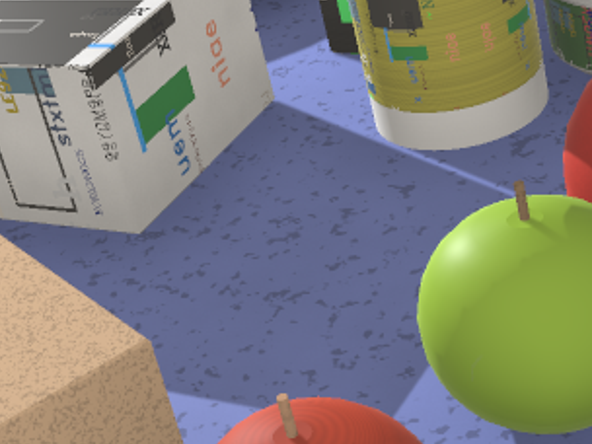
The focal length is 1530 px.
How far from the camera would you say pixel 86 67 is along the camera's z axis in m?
0.503

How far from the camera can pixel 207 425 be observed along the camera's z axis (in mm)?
433

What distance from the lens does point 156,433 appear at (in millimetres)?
374

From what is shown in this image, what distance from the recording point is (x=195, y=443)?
428 millimetres

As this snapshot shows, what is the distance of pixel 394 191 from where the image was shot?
52.3cm

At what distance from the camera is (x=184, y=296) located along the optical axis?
19.46 inches
